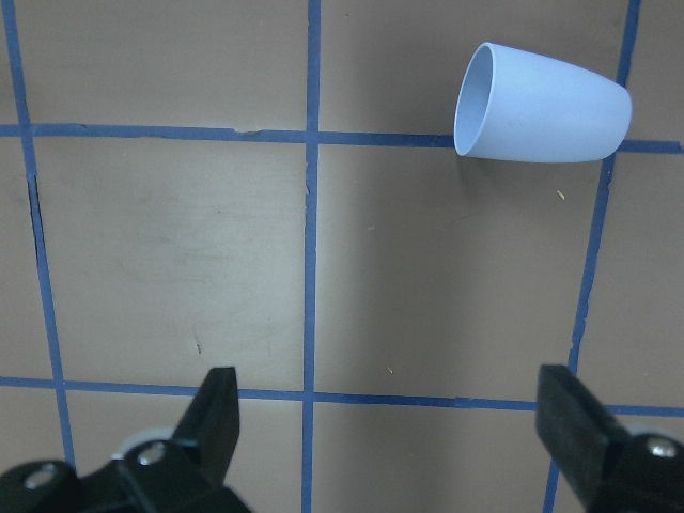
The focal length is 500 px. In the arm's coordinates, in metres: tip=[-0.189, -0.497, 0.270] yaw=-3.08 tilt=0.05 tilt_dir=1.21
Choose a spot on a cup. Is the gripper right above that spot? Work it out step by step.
Cup: at (528, 107)
Going straight down, the gripper lands at: (377, 221)
Error right in the picture ≈ 0.098 m
Error up in the picture ≈ 0.087 m
Picture right, in the arm's axes = (cos(yaw), sin(yaw)) = (cos(-3.08), sin(-3.08)) = (-0.998, -0.062)
Picture up, in the arm's axes = (-sin(yaw), cos(yaw)) = (0.062, -0.998)
Move = error right · picture right + error up · picture up = 0.098 · (-0.998, -0.062) + 0.087 · (0.062, -0.998) = (-0.092, -0.093) m
Goal = tip + move = (-0.189, -0.497) + (-0.092, -0.093) = (-0.281, -0.590) m
Distance to move = √((-0.092)² + (-0.093)²) = 0.131 m
Lined up (within 0.02 m)? 0.131 ≥ 0.02, so no
